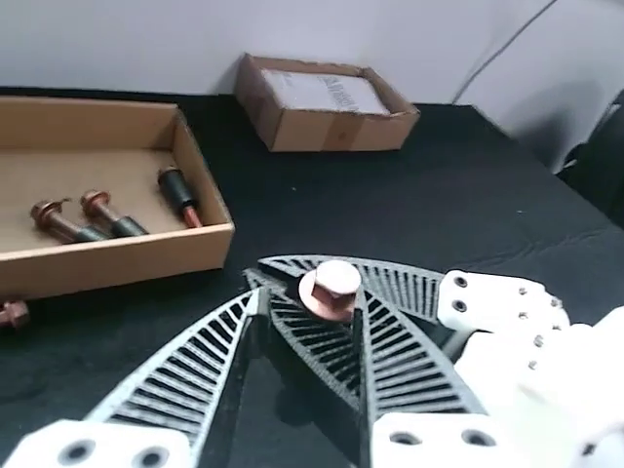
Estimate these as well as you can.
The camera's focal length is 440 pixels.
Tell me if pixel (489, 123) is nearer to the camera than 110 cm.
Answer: Yes.
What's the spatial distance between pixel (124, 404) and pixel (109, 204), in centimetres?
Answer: approx 26.0 cm
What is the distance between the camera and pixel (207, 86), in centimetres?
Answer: It's about 49.6 cm away.
